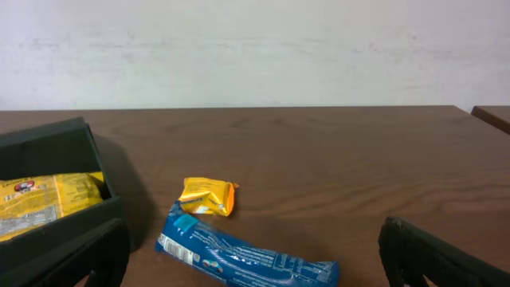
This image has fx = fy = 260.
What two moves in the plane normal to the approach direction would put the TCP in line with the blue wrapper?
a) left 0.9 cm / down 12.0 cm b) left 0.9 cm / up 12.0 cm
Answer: a
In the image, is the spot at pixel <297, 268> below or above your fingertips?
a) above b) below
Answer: b
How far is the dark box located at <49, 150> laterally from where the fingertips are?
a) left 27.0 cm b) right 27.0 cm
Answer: a
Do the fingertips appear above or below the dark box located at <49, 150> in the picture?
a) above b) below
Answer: b
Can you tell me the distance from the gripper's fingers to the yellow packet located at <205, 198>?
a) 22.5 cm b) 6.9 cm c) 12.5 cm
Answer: a
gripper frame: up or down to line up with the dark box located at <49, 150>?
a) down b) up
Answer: a
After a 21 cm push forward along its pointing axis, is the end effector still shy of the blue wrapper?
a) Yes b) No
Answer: b
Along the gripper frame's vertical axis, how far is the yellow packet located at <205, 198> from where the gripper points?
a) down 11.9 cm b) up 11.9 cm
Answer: a
